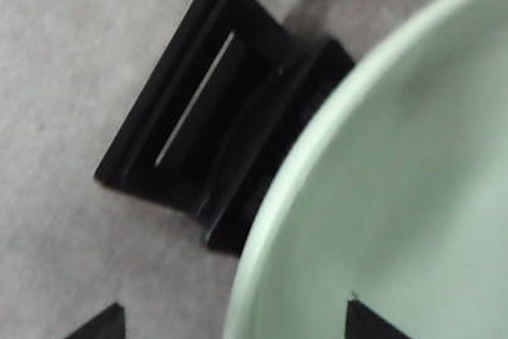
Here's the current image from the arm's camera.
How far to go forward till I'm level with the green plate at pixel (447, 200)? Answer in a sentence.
The approach depth from the fingertips to the green plate at pixel (447, 200) is about 62 millimeters.

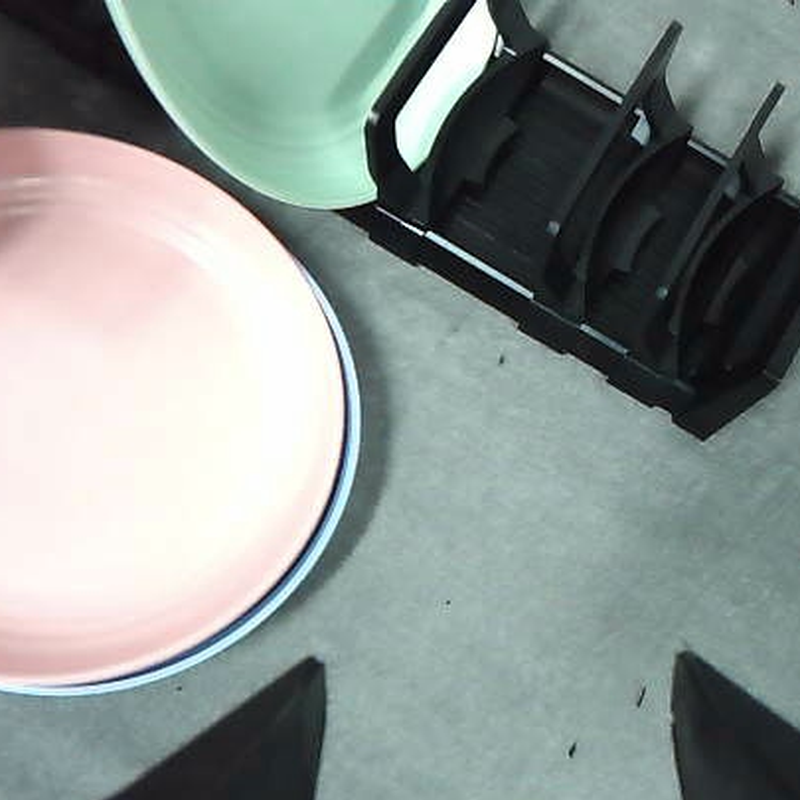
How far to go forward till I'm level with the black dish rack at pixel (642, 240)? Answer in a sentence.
The approach depth from the fingertips to the black dish rack at pixel (642, 240) is about 296 millimeters.

